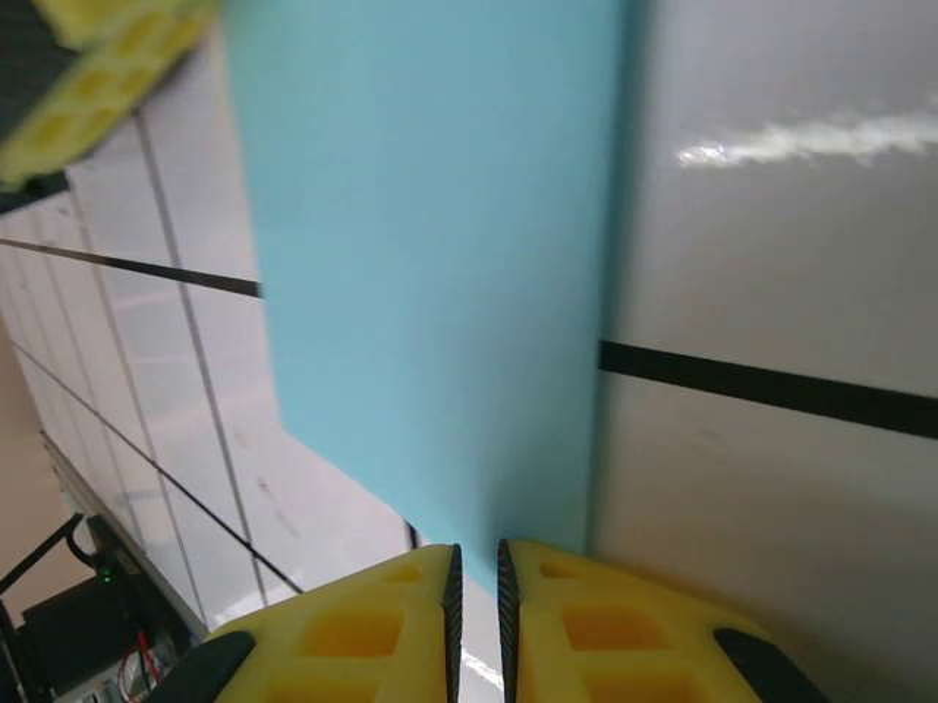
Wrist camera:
How far forward, along the gripper's axis, is the turquoise sheet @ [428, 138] from the tips of the jaws? No need to be exact. Don't use digits.
Two centimetres.
How far up or down in the gripper frame must the TCP shift to be aligned with the turquoise sheet? No need to be exact. Don't use digits.
Six centimetres up.
